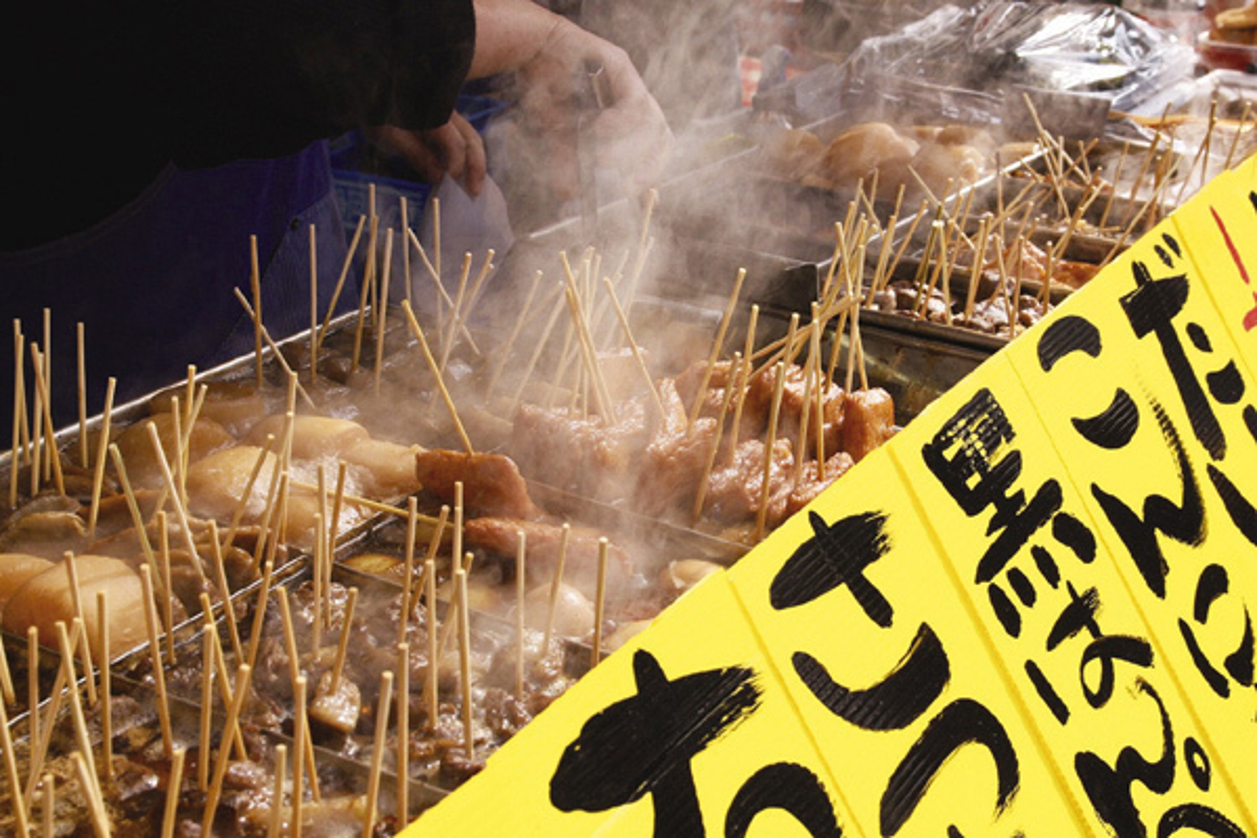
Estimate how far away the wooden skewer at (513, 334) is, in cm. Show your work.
Edge pixels: (542, 271), (486, 397)
True span ~ 8.2 cm
Span in the image = sqrt((542 - 486)**2 + (397 - 271)**2) = 138 px
Focal length ~ 2230 px
Distance = focal length * true span / span in the image = 2230 * 8.2 / 138 = 132.5 cm
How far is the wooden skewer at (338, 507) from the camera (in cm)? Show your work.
Edge pixels: (343, 461), (330, 553)
True span ~ 4.5 cm
Span in the image = sqrt((343 - 330)**2 + (553 - 461)**2) = 93 px
Distance = focal length * true span / span in the image = 2230 * 4.5 / 93 = 107.9 cm
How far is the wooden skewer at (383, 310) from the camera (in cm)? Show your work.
Edge pixels: (390, 228), (375, 392)
True span ~ 9.8 cm
Span in the image = sqrt((390 - 375)**2 + (392 - 228)**2) = 165 px
Distance = focal length * true span / span in the image = 2230 * 9.8 / 165 = 132.4 cm
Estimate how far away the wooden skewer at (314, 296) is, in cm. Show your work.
Edge pixels: (313, 225), (315, 380)
True span ~ 9.2 cm
Span in the image = sqrt((315 - 313)**2 + (380 - 225)**2) = 155 px
Distance = focal length * true span / span in the image = 2230 * 9.2 / 155 = 132.4 cm
